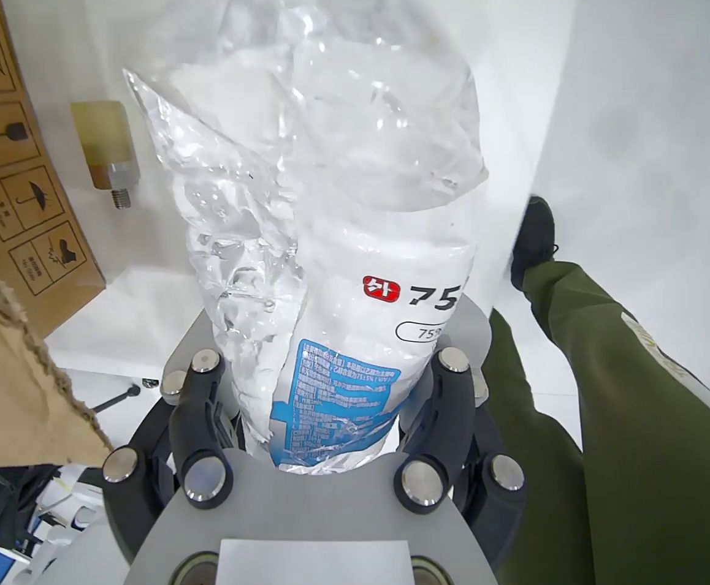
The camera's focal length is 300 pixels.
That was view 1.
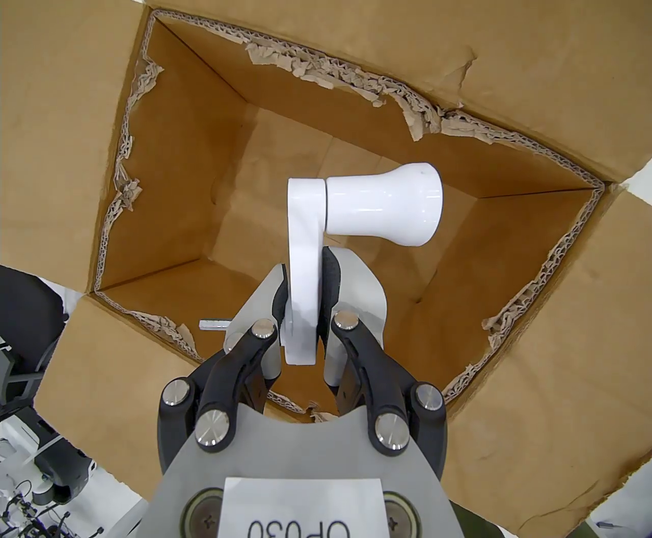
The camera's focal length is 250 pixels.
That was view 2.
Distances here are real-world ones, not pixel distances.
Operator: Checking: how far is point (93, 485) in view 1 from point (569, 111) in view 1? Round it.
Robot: 277 cm
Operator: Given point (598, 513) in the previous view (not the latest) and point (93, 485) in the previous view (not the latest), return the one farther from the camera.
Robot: Point (93, 485) in the previous view (not the latest)
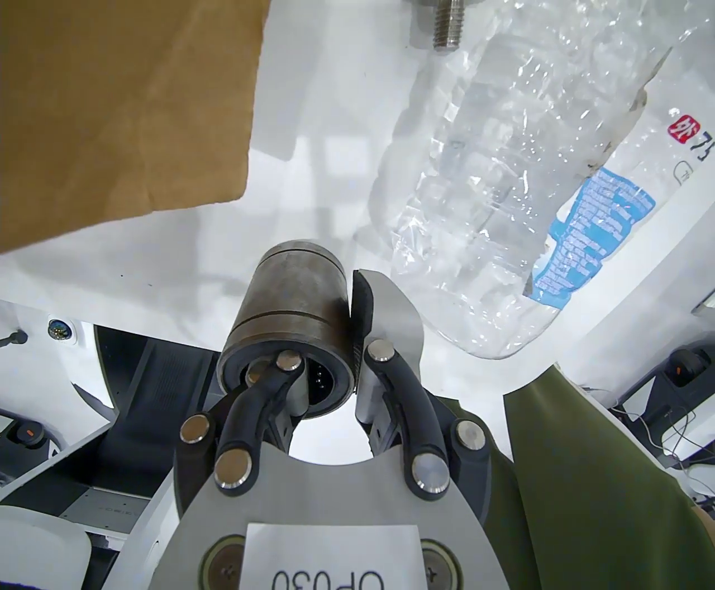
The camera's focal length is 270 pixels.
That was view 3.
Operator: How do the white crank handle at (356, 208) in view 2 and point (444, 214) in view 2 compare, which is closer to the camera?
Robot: The white crank handle at (356, 208) in view 2
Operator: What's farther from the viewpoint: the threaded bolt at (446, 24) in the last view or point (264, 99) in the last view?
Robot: Point (264, 99) in the last view
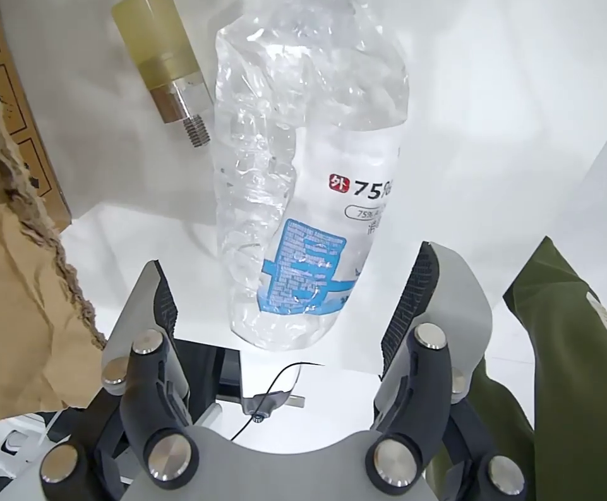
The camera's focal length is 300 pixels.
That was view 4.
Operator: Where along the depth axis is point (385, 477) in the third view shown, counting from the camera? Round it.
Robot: 6 cm
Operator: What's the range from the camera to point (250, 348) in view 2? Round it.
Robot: 8 cm
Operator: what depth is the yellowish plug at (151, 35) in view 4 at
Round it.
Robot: 12 cm
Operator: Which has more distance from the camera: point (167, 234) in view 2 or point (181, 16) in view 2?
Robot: Point (167, 234) in view 2
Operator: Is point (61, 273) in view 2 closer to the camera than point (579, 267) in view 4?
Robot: Yes
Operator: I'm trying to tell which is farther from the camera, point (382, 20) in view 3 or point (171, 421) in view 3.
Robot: Point (171, 421) in view 3
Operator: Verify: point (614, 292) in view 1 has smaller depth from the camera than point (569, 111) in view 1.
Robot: No
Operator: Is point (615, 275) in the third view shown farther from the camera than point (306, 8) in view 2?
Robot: Yes
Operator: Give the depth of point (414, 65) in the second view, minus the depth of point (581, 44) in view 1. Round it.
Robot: -46 cm
